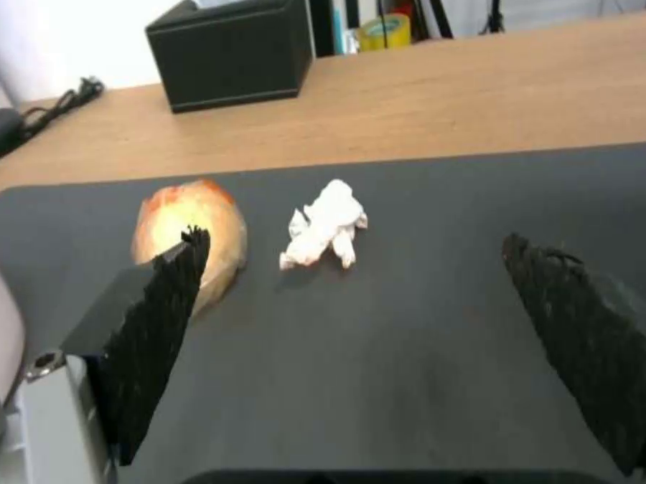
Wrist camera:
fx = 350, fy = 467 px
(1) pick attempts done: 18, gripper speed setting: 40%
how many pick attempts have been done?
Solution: 18 pick attempts have been done.
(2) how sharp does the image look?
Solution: a bit soft and low-res
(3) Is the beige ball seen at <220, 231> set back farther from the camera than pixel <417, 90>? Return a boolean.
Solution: False
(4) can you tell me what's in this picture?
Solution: a gripper with two dark, rough-edged fingers is over a dark grey mat on a wooden desk, with a roundish beige and orange object and a crumpled white piece between them and a black box behind.
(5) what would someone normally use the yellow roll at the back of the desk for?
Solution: taping or sticking things together
